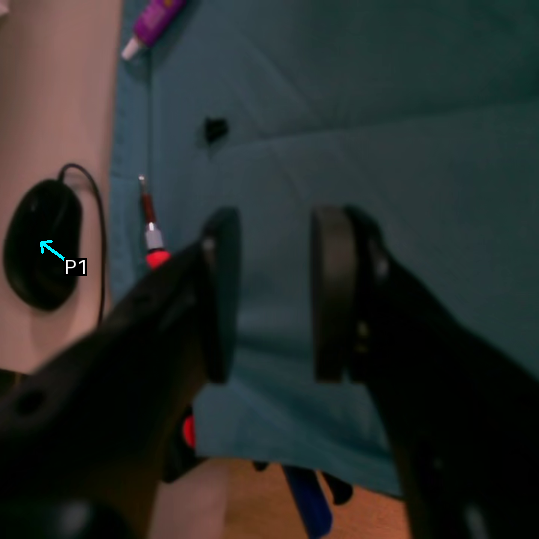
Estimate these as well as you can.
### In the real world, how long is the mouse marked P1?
10.3 cm

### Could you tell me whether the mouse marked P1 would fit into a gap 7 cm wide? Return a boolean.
true

